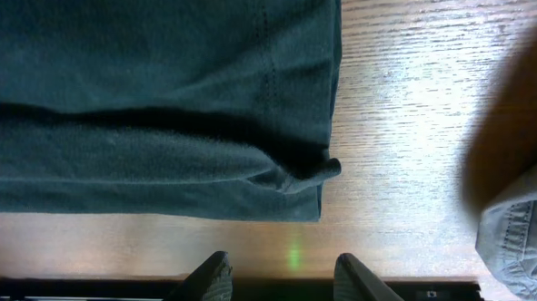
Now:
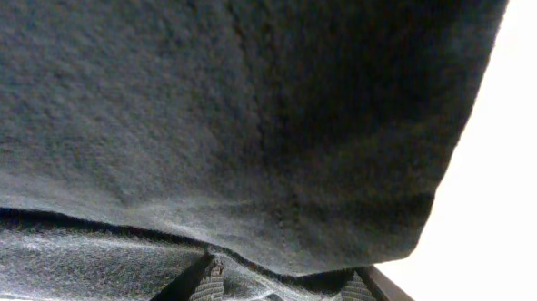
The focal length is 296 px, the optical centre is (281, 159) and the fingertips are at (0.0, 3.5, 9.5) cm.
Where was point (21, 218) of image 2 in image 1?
[106, 118]
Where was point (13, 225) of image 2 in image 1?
[102, 123]
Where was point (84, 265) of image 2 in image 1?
[141, 155]
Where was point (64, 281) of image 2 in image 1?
[130, 166]
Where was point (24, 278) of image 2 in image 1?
[107, 164]
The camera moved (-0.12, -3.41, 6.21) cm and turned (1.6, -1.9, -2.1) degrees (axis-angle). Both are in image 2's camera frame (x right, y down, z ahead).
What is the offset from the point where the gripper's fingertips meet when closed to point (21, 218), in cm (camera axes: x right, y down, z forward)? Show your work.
Match in image 1: (106, 118)
Lens distortion: small
With the camera's turn undone = (106, 118) rotated by (-1.6, 1.9, 2.1) degrees = (121, 121)
Parallax in x = 121 − 21 = 100 px
Pixels from centre = 121 − 281 = -160 px
Depth = (focal length × move right − pixels from centre × move ahead) / parallax = (296 × (-0.12) − (-160) × 6.21) / 100 = (-35.52 − (-993.6)) / 100 = 958.08 / 100 = 9.6 cm
Right of the camera = (x − centre x) × depth / focal length = (21 − 281) × 9.6 / 296 = -8.4 cm
Down from the camera = (y − centre y) × depth / focal length = (218 − 159) × 9.6 / 296 = 1.9 cm
From the fingertips = (right, down, depth) − fingertips = (-8.4, 1.9, 9.6) − (0.0, 3.5, 9.5) = (-8.4, -1.6, 0.1) cm
Is that point where the fingertips would close? no
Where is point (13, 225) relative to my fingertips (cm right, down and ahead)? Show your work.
Match in image 1: (102, 123)
Lens distortion: small
With the camera's turn undone = (102, 123) rotated by (-1.6, 1.9, 2.1) degrees = (117, 126)
Parallax in x = 117 − 13 = 104 px
Pixels from centre = 117 − 281 = -164 px
Depth = (focal length × move right − pixels from centre × move ahead) / parallax = (296 × (-0.12) − (-164) × 6.21) / 104 = (-35.52 − (-1018.44)) / 104 = 982.92 / 104 = 9.5 cm
Right of the camera = (x − centre x) × depth / focal length = (13 − 281) × 9.5 / 296 = -8.6 cm
Down from the camera = (y − centre y) × depth / focal length = (225 − 159) × 9.5 / 296 = 2.1 cm
From the fingertips = (right, down, depth) − fingertips = (-8.6, 2.1, 9.5) − (0.0, 3.5, 9.5) = (-8.6, -1.4, 0.0) cm
Is that point where the fingertips would close? no
